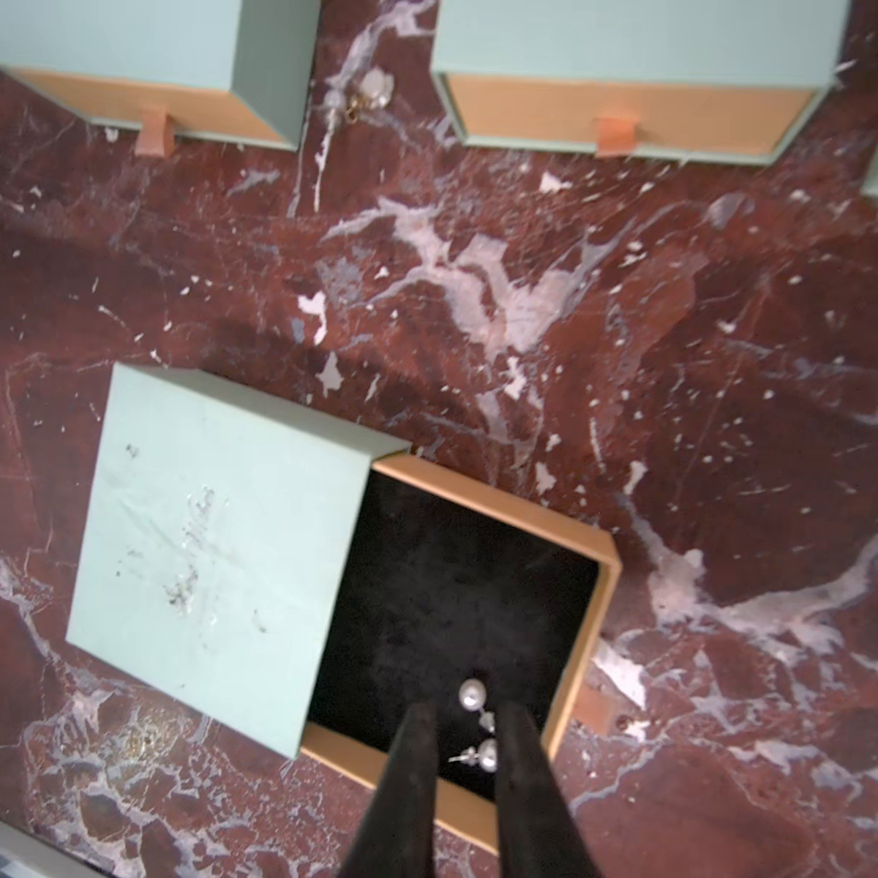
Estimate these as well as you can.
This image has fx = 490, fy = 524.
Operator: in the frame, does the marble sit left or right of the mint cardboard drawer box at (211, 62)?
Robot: right
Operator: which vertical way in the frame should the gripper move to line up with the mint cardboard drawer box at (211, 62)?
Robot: up
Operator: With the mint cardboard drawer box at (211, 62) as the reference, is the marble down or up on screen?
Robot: down
